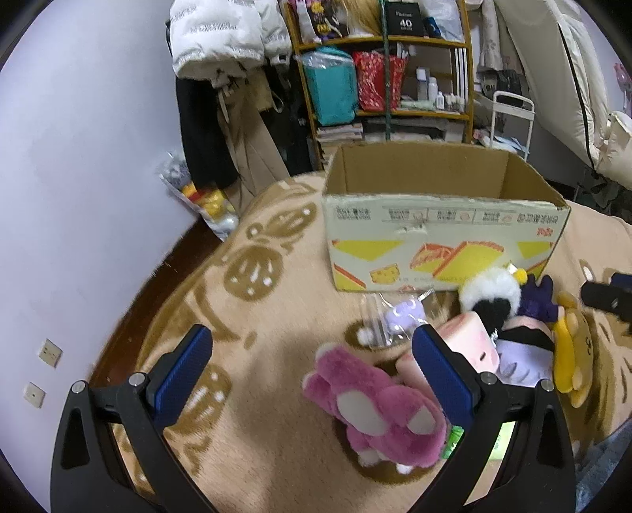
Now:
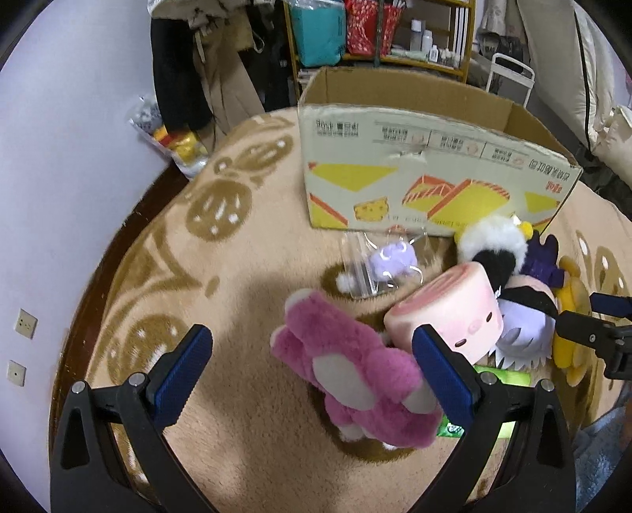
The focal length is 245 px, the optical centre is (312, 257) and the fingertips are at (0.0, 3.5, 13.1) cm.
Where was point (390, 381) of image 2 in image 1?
[398, 410]
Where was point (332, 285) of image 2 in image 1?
[354, 339]
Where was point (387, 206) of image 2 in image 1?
[398, 270]
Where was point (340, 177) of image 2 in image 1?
[358, 250]
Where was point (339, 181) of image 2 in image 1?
[357, 253]
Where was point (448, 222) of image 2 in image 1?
[451, 278]
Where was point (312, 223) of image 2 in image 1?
[336, 287]
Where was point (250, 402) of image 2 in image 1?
[283, 435]
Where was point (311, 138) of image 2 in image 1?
[333, 221]
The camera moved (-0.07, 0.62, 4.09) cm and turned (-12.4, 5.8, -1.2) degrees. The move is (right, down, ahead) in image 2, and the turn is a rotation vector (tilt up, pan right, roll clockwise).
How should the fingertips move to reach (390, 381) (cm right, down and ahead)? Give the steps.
In image 1: (398, 410)
Lens distortion: too large to triangulate
Depth ≈ 9.7 cm
Right of the camera ≈ 3.6 cm
Down from the camera ≈ 5.7 cm
Offset = (right, down, depth) - fingertips = (3.6, 5.7, 9.7) - (0.0, 3.5, 13.1) = (3.6, 2.2, -3.4) cm
If I closed now, would that point be between the fingertips? maybe
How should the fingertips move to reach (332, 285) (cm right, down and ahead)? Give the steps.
In image 1: (354, 339)
Lens distortion: small
Without the rotation = (354, 339) rotated by (12.4, -5.8, 1.2) degrees = (326, 283)
Disparity in x = 326 - 332 = -6 px, too small to triangulate
Depth ≈ 19.1 cm
Right of the camera = (x - centre x) · depth / focal length = (332 - 312) · 19.1 / 245 = 1.6 cm
Down from the camera = (y - centre y) · depth / focal length = (285 - 257) · 19.1 / 245 = 2.2 cm
Offset = (right, down, depth) - fingertips = (1.6, 2.2, 19.1) - (0.0, 3.5, 13.1) = (1.6, -1.3, 6.0) cm
If I closed now, would that point be between the fingertips? no
